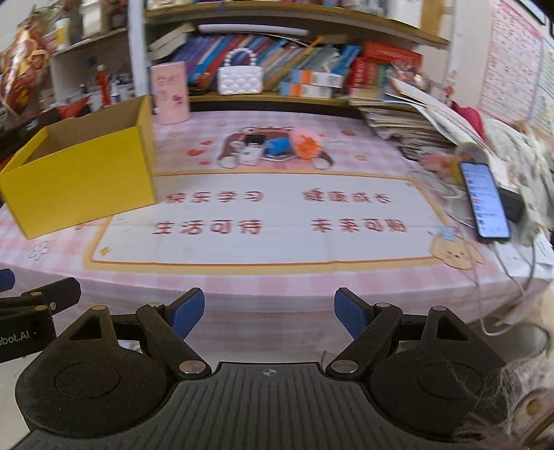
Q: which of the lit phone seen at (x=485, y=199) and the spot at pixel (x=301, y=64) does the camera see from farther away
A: the spot at pixel (x=301, y=64)
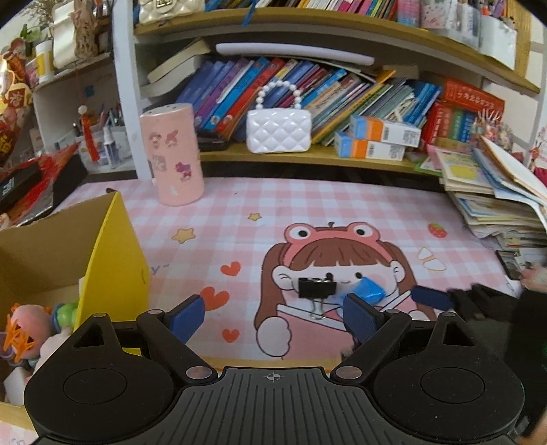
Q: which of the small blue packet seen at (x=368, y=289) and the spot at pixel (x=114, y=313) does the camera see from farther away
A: the small blue packet seen at (x=368, y=289)
